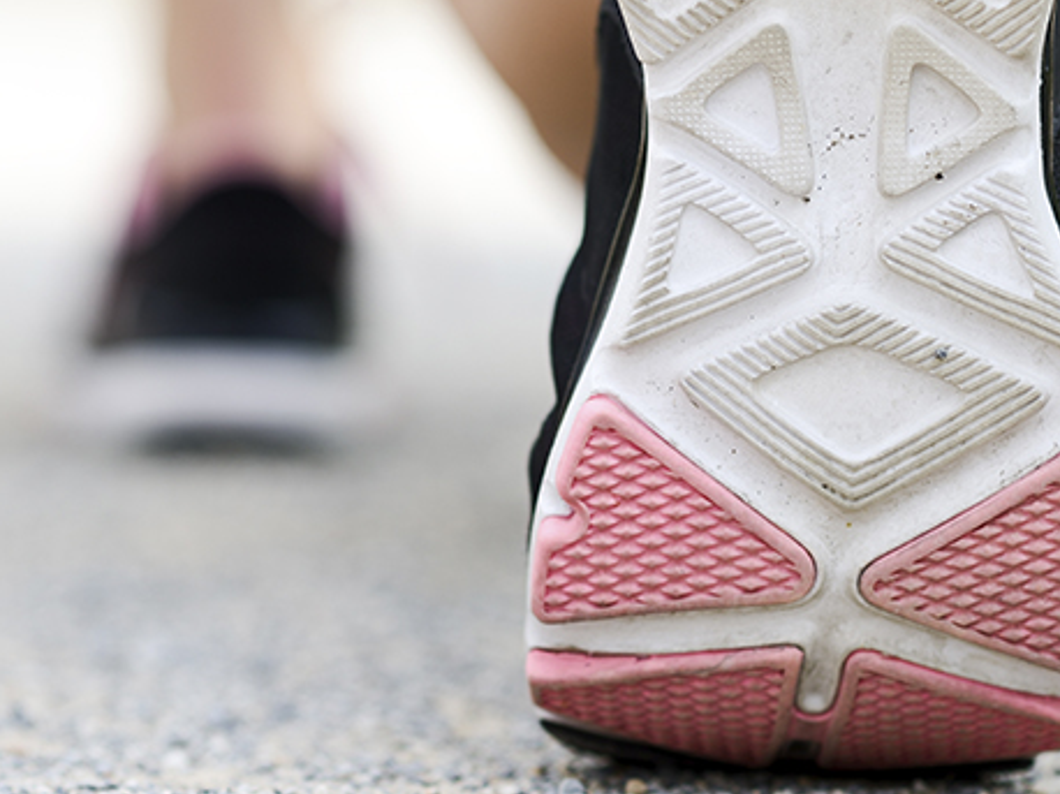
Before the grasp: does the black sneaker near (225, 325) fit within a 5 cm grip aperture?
No

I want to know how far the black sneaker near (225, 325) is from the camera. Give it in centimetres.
85.3 cm.

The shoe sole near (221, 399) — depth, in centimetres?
85.0 cm, roughly.

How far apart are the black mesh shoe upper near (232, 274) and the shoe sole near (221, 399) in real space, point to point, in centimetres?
Looks like 3.6 cm.

